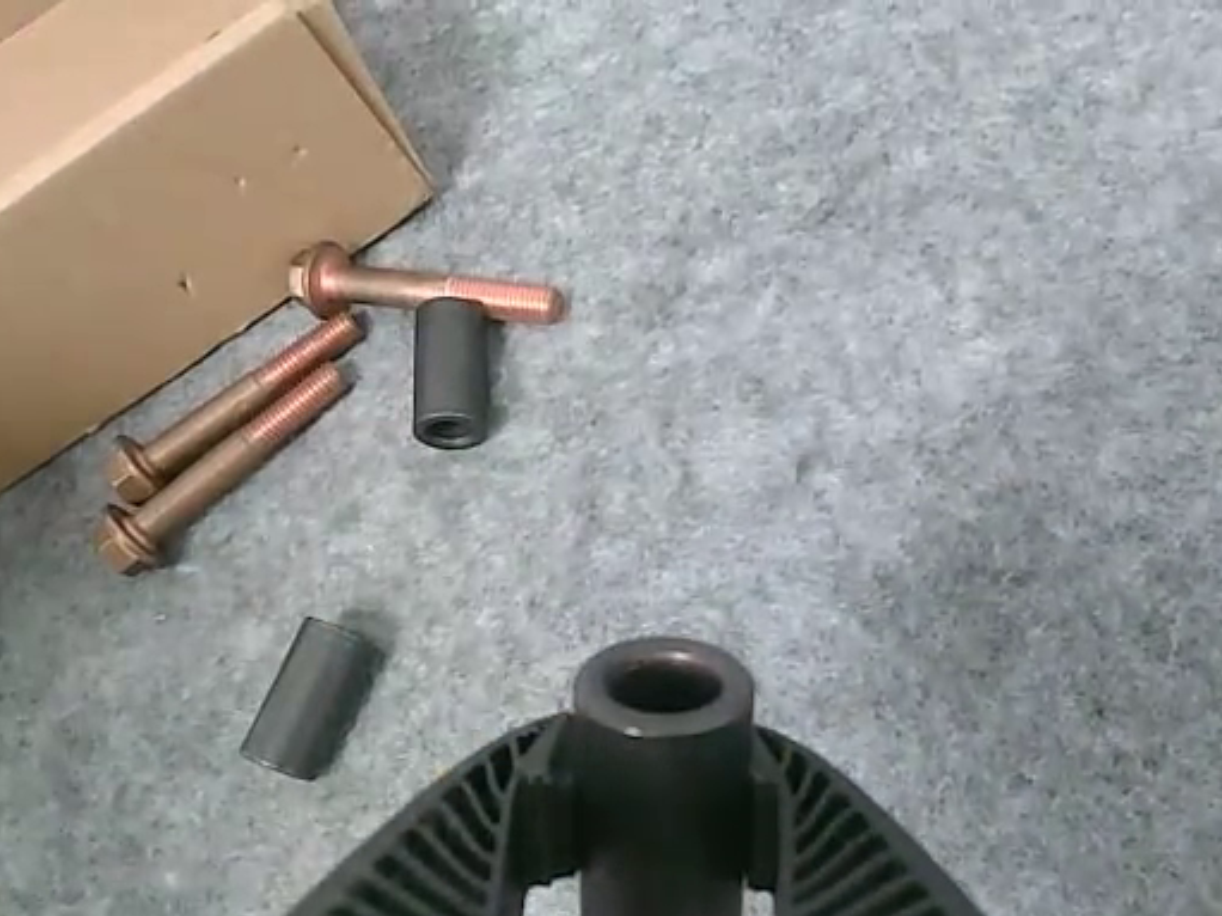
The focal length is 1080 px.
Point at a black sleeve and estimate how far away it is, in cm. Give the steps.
Pixel: (658, 838)
Opposite edges: (515, 817), (756, 817)
Size in the image = 756 - 515 = 241 px
True size: about 2.7 cm
Depth = focal length * true size / size in the image = 1080 * 2.7 / 241 = 12.1 cm
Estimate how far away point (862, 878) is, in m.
0.10
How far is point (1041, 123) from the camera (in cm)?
25.4
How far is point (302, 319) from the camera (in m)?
0.30
